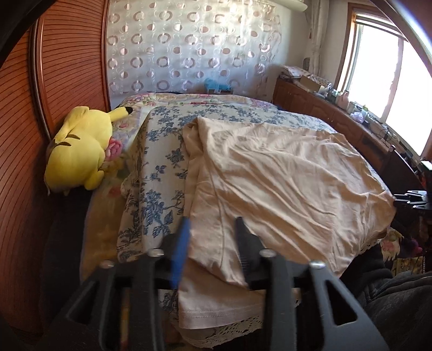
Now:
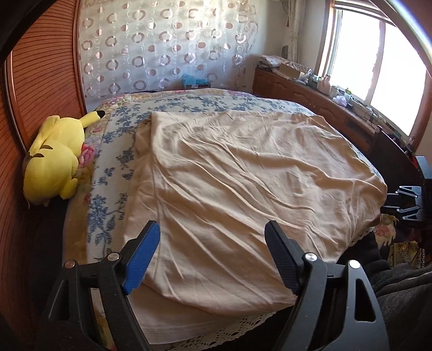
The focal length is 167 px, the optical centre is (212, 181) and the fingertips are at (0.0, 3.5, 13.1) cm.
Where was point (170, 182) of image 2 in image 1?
[227, 184]
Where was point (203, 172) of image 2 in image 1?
[253, 178]
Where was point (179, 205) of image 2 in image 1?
[237, 205]
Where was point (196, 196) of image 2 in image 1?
[251, 198]
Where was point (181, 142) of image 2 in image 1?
[230, 149]
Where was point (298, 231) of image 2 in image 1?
[327, 231]
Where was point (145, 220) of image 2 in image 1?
[208, 216]
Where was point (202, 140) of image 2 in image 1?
[247, 149]
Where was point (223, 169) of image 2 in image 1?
[270, 176]
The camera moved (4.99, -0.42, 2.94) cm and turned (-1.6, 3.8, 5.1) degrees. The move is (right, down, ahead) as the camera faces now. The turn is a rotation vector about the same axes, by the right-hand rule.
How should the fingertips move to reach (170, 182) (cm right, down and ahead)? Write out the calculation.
Same point in image 1: (227, 184)
Lens distortion: small
Corrected for the turn = (227, 184) rotated by (1.6, -3.8, -5.1) degrees = (216, 178)
Shift in x = 216 - 170 = 46 px
Pixels from centre = 216 - 212 = 4 px
Depth = (focal length * move right - pixels from centre * move ahead) / shift = (167 * 4.99 - 4 * 2.94) / 46 = (833.33 - 11.76) / 46 = 821.57 / 46 = 17.9 cm
Right of the camera = (x - centre x) * depth / focal length = (170 - 212) * 17.9 / 167 = -4.5 cm
Down from the camera = (y - centre y) * depth / focal length = (182 - 181) * 17.9 / 167 = 0.1 cm
Offset = (right, down, depth) - fingertips = (-4.5, 0.1, 17.9) - (0.0, 3.5, 13.1) = (-4.5, -3.4, 4.8) cm
Would closing now pinch that exact spot? no
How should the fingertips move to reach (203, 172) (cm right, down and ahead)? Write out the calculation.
Same point in image 1: (253, 178)
Lens distortion: small
Corrected for the turn = (253, 178) rotated by (1.6, -3.8, -5.1) degrees = (241, 170)
Shift in x = 241 - 203 = 38 px
Pixels from centre = 241 - 212 = 29 px
Depth = (focal length * move right - pixels from centre * move ahead) / shift = (167 * 4.99 - 29 * 2.94) / 38 = (833.33 - 85.26) / 38 = 748.07 / 38 = 19.7 cm
Right of the camera = (x - centre x) * depth / focal length = (203 - 212) * 19.7 / 167 = -1.1 cm
Down from the camera = (y - centre y) * depth / focal length = (172 - 181) * 19.7 / 167 = -1.1 cm
Offset = (right, down, depth) - fingertips = (-1.1, -1.1, 19.7) - (0.0, 3.5, 13.1) = (-1.1, -4.6, 6.6) cm
Would closing now pinch that exact spot? no
